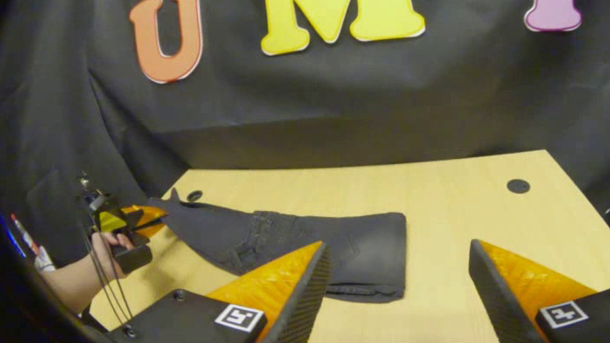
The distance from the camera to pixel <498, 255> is 4.2 in.
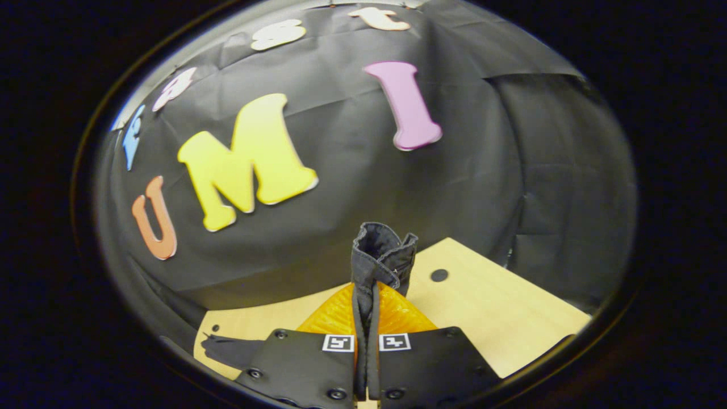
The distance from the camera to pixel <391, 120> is 15.7 in.
